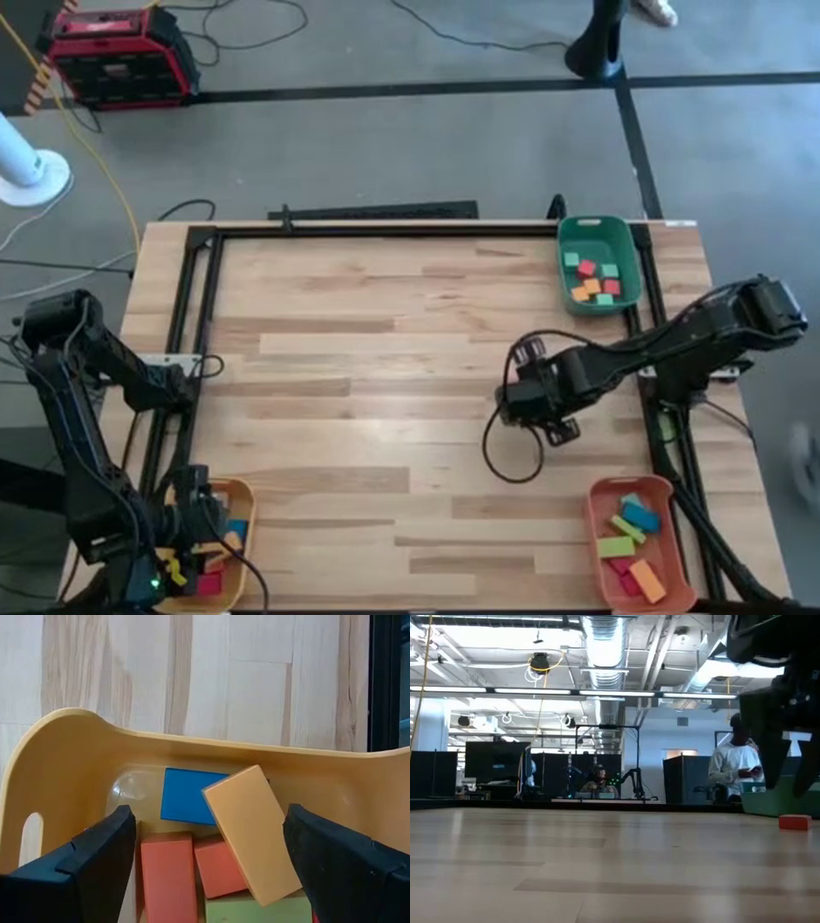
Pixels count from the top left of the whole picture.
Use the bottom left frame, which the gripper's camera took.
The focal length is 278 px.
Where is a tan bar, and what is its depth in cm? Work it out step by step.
Position in the image: (251, 831)
Endpoints: (230, 777), (287, 894)
Size in pixels = sqrt((287 - 230)^2 + (894 - 777)^2) = 130 px
True size ≈ 6.6 cm
Distance from the camera = focal length * true size / size in pixels = 278 * 6.6 / 130 = 14.1 cm
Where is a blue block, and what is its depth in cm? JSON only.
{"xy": [188, 796], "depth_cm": 16.5}
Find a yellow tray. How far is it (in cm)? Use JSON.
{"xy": [61, 761], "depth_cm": 14.1}
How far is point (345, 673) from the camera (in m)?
0.199
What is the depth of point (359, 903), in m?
0.066
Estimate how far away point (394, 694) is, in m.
0.193
